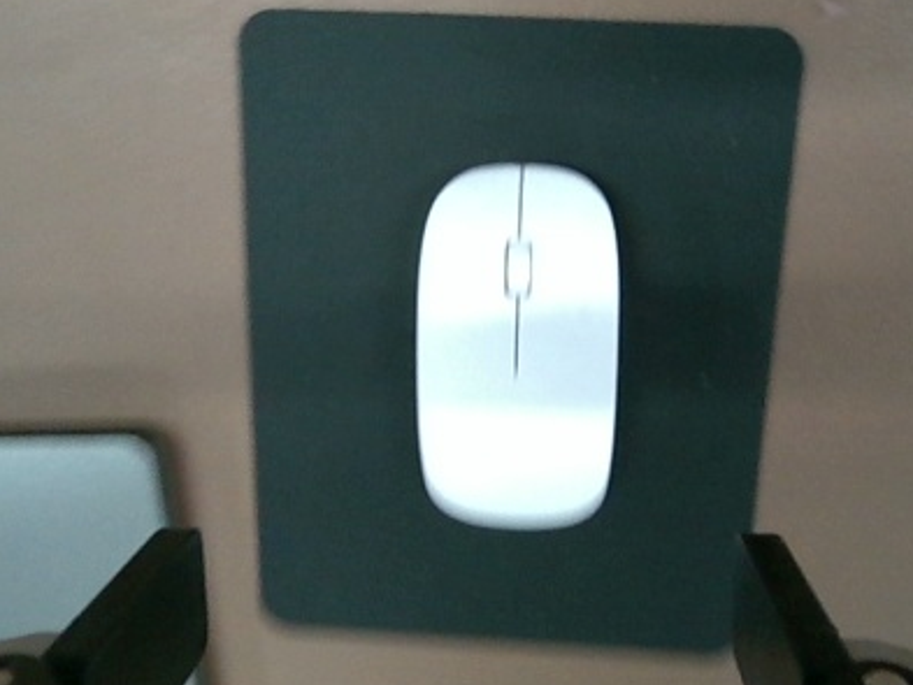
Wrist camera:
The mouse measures 2.3 inches across.
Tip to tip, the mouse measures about 4.5 inches.
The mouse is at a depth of 10.2 inches.
